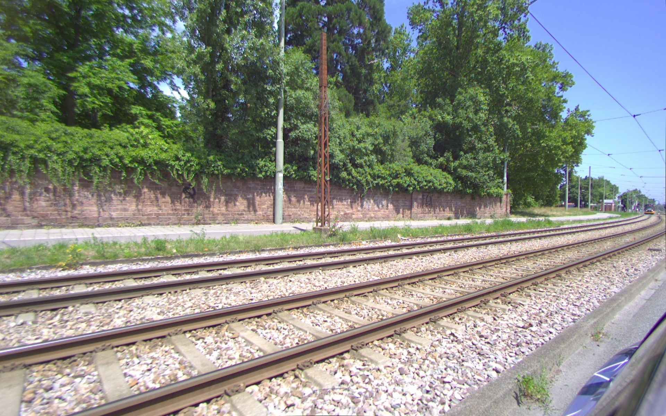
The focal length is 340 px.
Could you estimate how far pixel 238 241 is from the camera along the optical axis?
989 centimetres

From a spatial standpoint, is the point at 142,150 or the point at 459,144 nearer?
the point at 142,150

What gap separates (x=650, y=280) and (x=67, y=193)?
16.0 m

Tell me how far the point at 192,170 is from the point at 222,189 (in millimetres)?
1696

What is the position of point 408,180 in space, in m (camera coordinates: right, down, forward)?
(5.03, -1.47, 21.82)

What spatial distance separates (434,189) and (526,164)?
27236 millimetres

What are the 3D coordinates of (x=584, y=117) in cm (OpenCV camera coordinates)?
(2774, -901, 3727)

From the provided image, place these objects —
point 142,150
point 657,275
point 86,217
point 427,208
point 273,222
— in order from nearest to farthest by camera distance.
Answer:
point 657,275
point 86,217
point 142,150
point 273,222
point 427,208

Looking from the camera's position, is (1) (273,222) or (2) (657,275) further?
(1) (273,222)

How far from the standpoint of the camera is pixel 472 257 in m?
9.11

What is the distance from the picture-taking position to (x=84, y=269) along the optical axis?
6805mm

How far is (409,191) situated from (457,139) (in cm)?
698

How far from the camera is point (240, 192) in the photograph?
50.9 feet

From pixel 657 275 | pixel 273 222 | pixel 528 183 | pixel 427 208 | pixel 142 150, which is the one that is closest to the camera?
pixel 657 275

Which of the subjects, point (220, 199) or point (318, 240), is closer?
point (318, 240)

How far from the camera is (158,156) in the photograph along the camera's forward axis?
42.3 feet

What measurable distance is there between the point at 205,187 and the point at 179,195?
42.4 inches

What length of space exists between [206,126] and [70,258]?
847 cm

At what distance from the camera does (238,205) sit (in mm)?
15444

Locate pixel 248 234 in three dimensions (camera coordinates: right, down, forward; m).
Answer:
(-2.50, 0.91, 10.79)

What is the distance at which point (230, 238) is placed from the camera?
33.5ft

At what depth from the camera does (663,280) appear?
7217 mm

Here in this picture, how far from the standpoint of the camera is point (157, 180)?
43.1 ft
